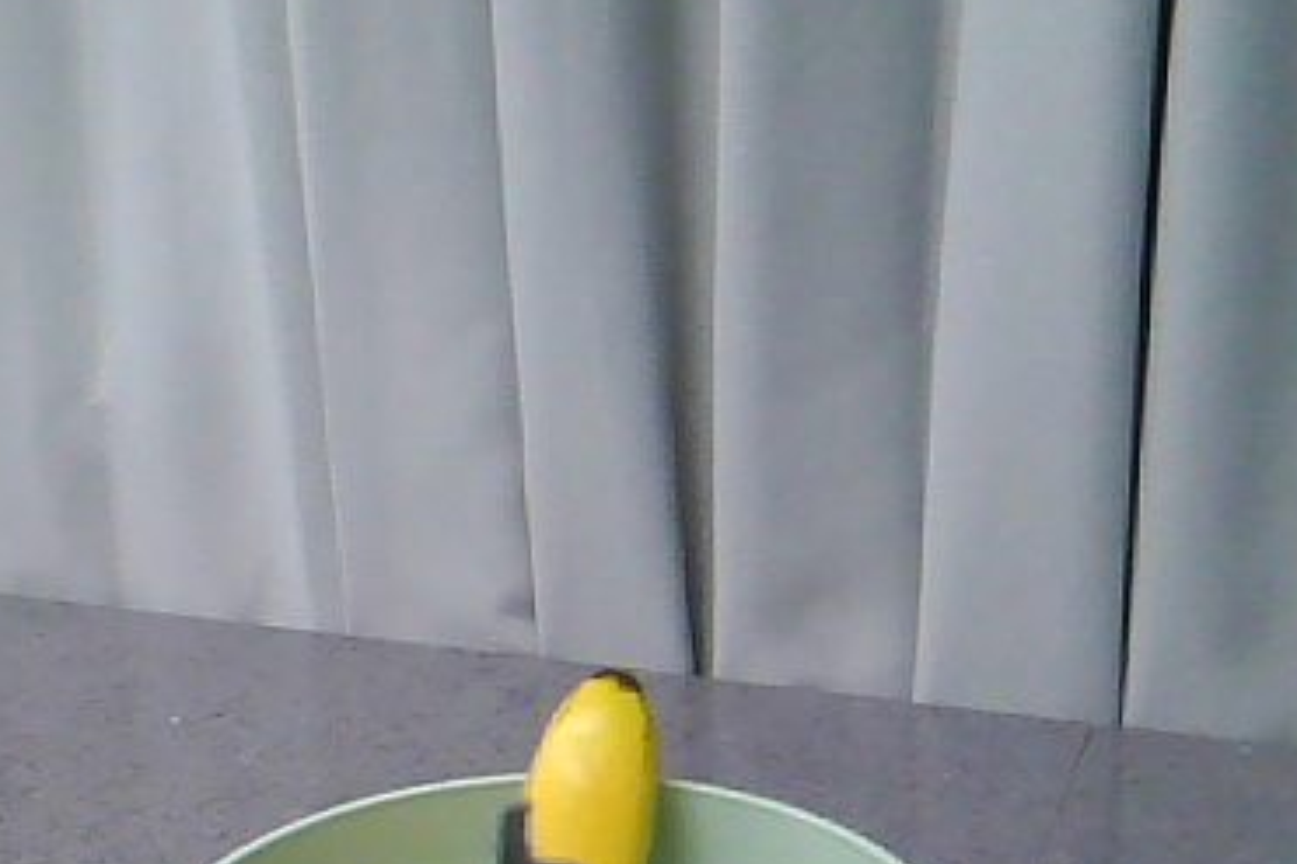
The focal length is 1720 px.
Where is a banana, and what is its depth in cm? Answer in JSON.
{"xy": [596, 767], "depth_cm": 47.4}
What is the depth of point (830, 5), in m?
0.749
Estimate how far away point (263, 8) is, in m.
0.859
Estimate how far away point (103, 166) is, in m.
0.945
